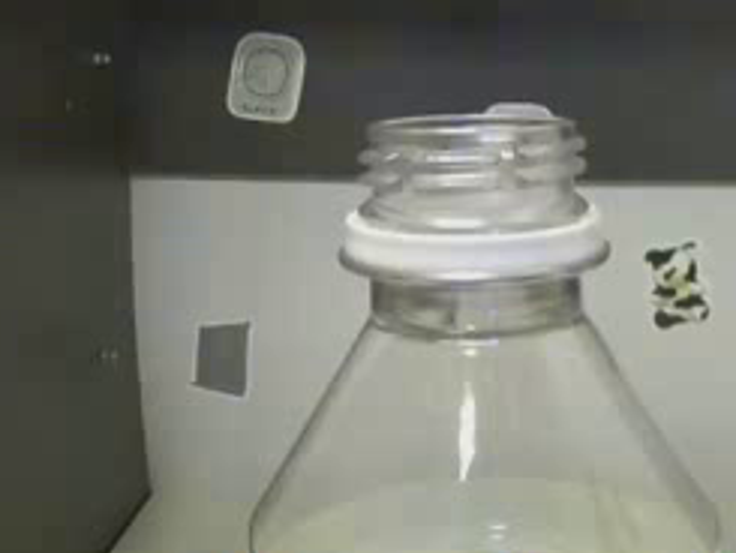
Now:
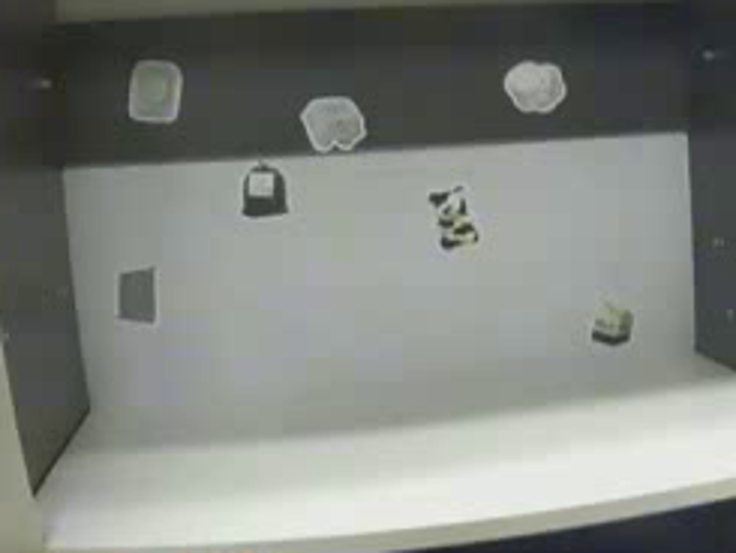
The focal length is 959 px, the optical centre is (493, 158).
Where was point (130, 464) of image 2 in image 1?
out of view
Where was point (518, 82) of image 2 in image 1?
out of view
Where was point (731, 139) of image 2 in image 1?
out of view
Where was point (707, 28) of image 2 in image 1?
out of view
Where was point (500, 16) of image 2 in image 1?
out of view
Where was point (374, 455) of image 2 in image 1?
out of view
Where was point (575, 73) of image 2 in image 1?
out of view
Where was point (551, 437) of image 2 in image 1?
out of view
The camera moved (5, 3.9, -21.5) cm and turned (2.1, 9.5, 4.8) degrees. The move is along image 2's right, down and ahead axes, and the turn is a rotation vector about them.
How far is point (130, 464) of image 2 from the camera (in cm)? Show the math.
Same point in image 1: out of view, so can't triangulate
Estimated depth ≈ 53.0 cm
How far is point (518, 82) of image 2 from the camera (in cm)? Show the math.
Same point in image 1: out of view, so can't triangulate
Estimated depth ≈ 73.2 cm
